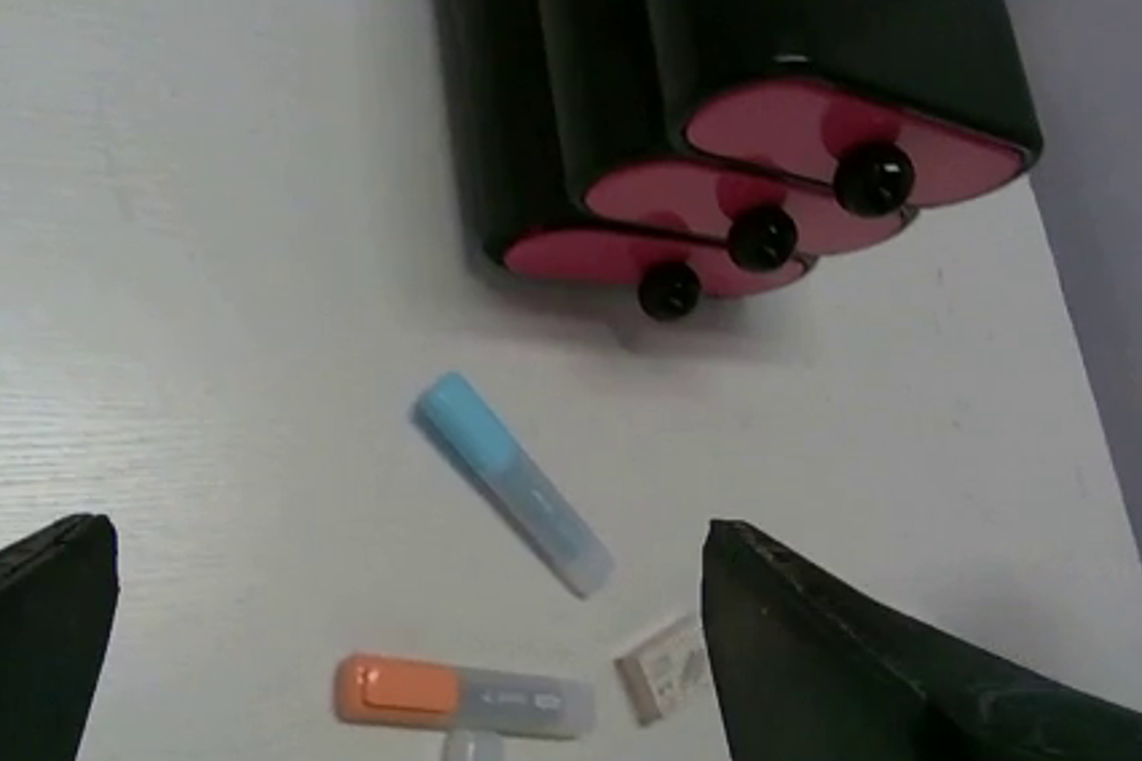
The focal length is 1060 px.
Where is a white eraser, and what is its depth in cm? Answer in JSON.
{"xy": [666, 668], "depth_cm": 47.3}
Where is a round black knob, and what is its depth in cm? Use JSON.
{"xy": [875, 172], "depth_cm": 40.7}
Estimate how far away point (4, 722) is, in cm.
11.4
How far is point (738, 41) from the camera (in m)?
0.360
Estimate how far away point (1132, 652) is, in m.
0.719
